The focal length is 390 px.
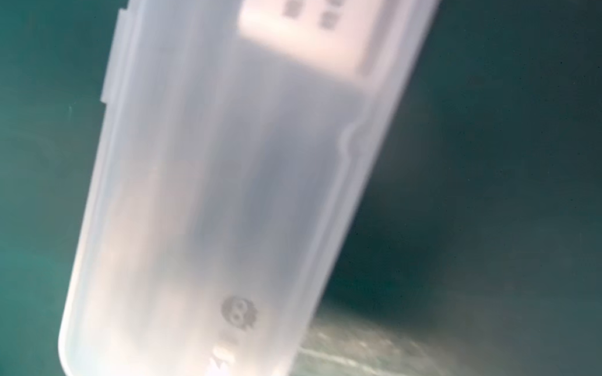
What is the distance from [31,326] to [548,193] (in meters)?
0.17

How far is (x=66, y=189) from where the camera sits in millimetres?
123

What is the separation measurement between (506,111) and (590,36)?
23 millimetres

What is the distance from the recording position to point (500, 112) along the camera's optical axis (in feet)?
0.40

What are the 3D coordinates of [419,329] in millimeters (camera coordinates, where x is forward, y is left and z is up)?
(131, -34, -41)

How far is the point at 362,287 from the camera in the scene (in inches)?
5.07

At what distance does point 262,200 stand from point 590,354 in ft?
0.33

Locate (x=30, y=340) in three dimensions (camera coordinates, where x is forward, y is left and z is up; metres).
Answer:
(0.131, 0.106, -0.056)

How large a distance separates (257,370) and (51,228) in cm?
8.8

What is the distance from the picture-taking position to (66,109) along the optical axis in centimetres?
11.9

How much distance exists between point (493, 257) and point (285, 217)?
0.194ft

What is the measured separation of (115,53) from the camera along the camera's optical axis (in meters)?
0.12

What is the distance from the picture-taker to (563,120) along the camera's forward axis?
0.406 ft

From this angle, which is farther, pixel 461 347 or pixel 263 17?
pixel 461 347

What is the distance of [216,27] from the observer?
4.41 inches

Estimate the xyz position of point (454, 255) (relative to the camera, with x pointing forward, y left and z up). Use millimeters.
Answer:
(128, -42, -19)

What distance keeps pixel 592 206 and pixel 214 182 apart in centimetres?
10.2

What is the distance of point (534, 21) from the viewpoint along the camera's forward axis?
0.395 feet

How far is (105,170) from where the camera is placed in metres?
0.12
